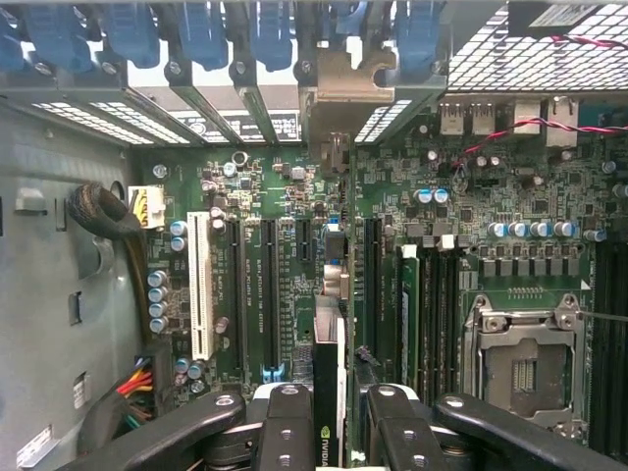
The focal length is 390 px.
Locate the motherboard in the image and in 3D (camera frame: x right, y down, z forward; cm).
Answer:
[461, 216], at (9.0, -1.4, 23.3)

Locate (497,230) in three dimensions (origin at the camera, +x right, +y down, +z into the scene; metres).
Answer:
(0.108, -0.006, 0.225)

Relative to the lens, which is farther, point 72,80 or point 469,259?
point 469,259

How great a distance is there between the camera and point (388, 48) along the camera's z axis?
117 mm

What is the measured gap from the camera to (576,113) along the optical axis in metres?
0.201

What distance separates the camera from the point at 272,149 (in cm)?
22.9

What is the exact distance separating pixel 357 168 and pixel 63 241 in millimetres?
156

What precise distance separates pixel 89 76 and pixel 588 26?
0.161m

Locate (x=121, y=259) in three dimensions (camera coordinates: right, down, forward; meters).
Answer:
(-0.108, 0.011, 0.217)

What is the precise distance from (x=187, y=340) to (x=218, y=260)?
52 mm

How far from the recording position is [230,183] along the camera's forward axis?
0.230m

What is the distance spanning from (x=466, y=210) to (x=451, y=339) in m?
0.079

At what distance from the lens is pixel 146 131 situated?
0.611 feet

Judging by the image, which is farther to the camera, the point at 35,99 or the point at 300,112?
the point at 300,112

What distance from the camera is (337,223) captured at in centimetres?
23.1

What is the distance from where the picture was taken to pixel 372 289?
0.760 ft

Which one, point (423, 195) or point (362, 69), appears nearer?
point (362, 69)

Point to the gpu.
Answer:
[328,382]

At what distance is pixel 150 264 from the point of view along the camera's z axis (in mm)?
232
